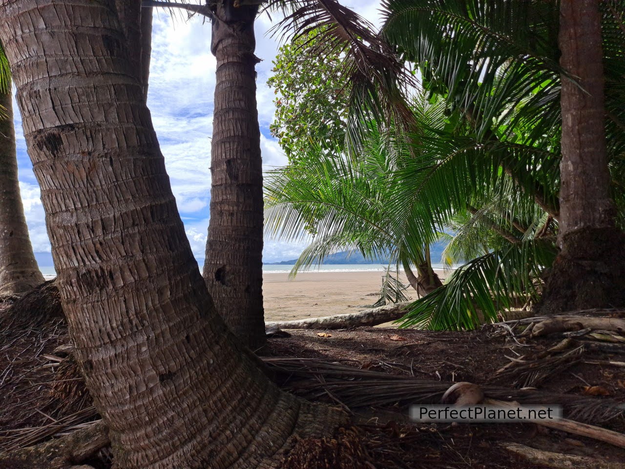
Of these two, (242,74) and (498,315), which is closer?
(242,74)

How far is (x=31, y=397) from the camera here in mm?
2596

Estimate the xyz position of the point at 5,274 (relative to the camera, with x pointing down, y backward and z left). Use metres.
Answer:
(0.55, -6.20, 4.19)

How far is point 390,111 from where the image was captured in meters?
4.84

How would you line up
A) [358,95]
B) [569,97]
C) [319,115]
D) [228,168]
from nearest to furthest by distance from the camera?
[228,168], [569,97], [358,95], [319,115]

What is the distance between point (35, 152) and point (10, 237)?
535 centimetres

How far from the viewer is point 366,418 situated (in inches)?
91.6

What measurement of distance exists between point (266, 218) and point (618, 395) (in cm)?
574

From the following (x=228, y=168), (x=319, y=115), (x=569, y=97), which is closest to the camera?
(x=228, y=168)

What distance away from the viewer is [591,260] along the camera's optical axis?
3.90m

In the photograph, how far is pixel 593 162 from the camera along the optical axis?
4070mm

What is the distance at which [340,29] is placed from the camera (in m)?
4.44

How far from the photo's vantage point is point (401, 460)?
197 centimetres

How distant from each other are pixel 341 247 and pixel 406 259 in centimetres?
202

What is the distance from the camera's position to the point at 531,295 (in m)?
4.67

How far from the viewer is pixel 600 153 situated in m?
4.08

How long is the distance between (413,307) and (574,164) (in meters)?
2.29

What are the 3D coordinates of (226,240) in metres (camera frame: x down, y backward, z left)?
(0.04, -3.13, 0.59)

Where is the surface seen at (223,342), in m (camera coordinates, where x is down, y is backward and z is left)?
(0.48, -2.03, 0.39)

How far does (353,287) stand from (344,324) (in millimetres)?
18513

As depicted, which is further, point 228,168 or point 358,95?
point 358,95

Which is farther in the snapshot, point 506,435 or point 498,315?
point 498,315

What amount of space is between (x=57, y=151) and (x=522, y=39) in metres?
4.43
